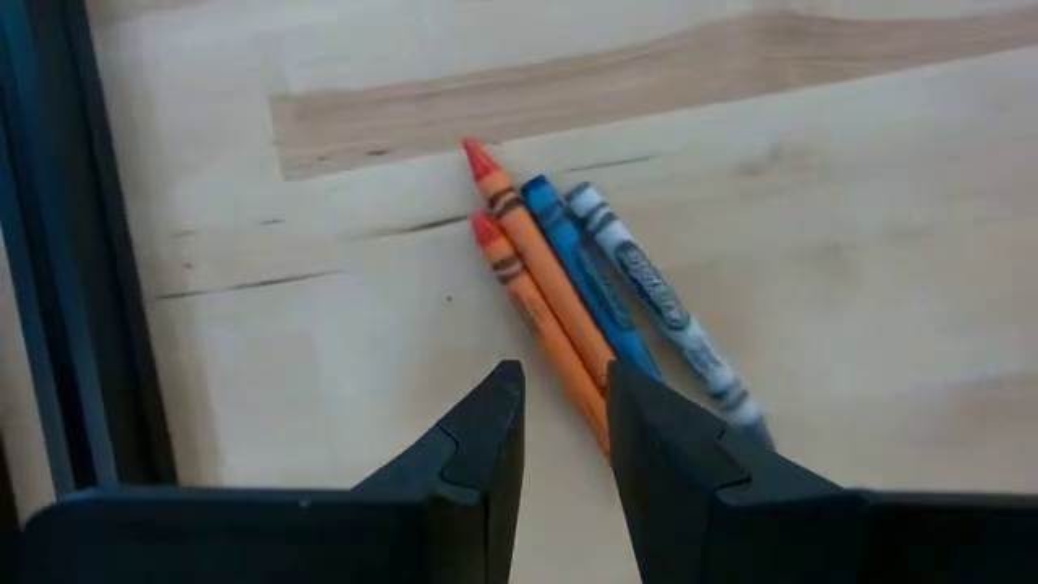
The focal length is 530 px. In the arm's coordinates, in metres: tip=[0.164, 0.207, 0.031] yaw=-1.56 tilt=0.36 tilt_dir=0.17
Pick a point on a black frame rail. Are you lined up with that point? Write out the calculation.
Black frame rail: at (39, 258)
Going straight down, the gripper lands at: (568, 367)
Gap right in the image: about -0.142 m
Gap up in the image: about 0.031 m
Image right, in the arm's axes = (cos(yaw), sin(yaw)) = (cos(-1.56), sin(-1.56)) = (0.011, -1.000)
Image up, in the arm's axes = (-sin(yaw), cos(yaw)) = (1.000, 0.011)
Move = gap right * image right + gap up * image up = -0.142 * (0.011, -1.000) + 0.031 * (1.000, 0.011) = (0.029, 0.142) m
Target = tip + move = (0.164, 0.207) + (0.029, 0.142) = (0.193, 0.349) m
Distance to move = sqrt(0.029^2 + 0.142^2) = 0.145 m
Lined up (within 0.02 m)? 0.145 >= 0.02, so no
